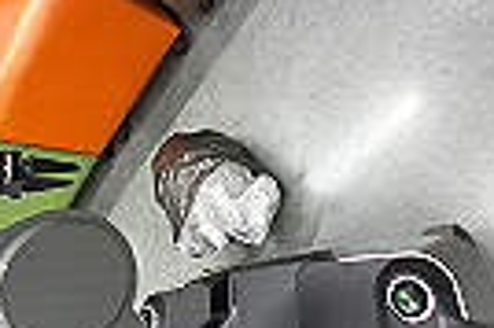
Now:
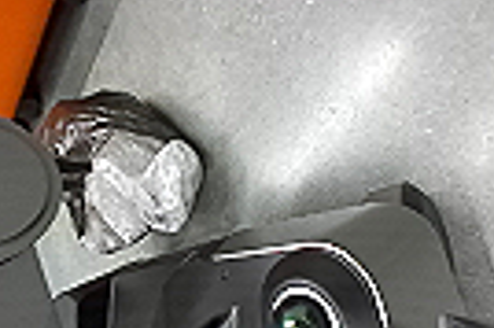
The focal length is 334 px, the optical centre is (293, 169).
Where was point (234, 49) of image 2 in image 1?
[316, 110]
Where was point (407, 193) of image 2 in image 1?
[456, 232]
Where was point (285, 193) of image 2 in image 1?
[350, 223]
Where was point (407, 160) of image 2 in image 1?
[452, 207]
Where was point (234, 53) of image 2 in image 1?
[316, 113]
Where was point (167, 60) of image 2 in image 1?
[256, 111]
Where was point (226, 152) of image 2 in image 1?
[302, 188]
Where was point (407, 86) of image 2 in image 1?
[454, 154]
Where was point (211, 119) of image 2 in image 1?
[292, 161]
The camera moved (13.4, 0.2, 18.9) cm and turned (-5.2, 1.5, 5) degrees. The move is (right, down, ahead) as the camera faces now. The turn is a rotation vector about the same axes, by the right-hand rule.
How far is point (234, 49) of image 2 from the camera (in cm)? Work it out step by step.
In image 1: (316, 110)
Lens distortion: small
Corrected for the turn = (316, 110) rotated by (5.2, -1.5, -5) degrees = (301, 77)
Disparity in x = 301 - 234 = 67 px
Pixels from centre = 301 - 293 = 8 px
Depth = (focal length * move right - pixels from centre * move ahead) / disparity = (334 * 13.4 - 8 * 18.9) / 67 = (4475.6 - 151.2) / 67 = 4324.4 / 67 = 64.5 cm
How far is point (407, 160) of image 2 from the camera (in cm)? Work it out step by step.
In image 1: (452, 207)
Lens distortion: small
Corrected for the turn = (452, 207) rotated by (5.2, -1.5, -5) degrees = (442, 163)
Disparity in x = 442 - 407 = 35 px
Pixels from centre = 442 - 293 = 149 px
Depth = (focal length * move right - pixels from centre * move ahead) / disparity = (334 * 13.4 - 149 * 18.9) / 35 = (4475.6 - 2816.1) / 35 = 1659.5 / 35 = 47.4 cm
